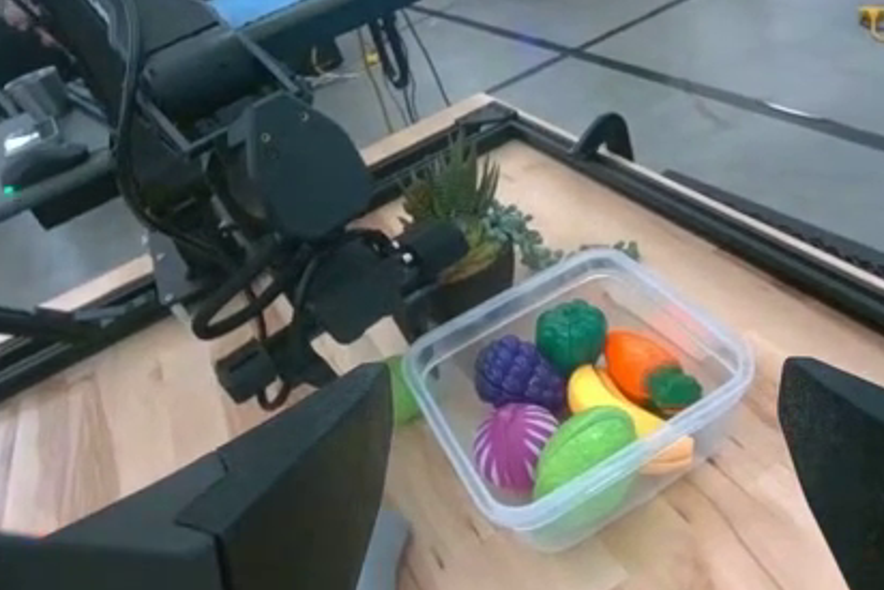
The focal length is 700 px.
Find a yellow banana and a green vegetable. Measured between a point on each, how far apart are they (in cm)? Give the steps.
Yellow banana: pixel (593, 391), depth ~ 43.1 cm
Green vegetable: pixel (573, 327), depth ~ 45.7 cm
Gap in the image plane ~ 3.9 cm
Depth gap = 45.7 - 43.1 = 2.6 cm
Total distance = sqrt(gap in the image plane**2 + depth gap**2) = sqrt(3.9**2 + 2.6**2) = 4.7 cm
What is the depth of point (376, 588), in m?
0.37
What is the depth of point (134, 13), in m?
0.40
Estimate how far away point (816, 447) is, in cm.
9.4
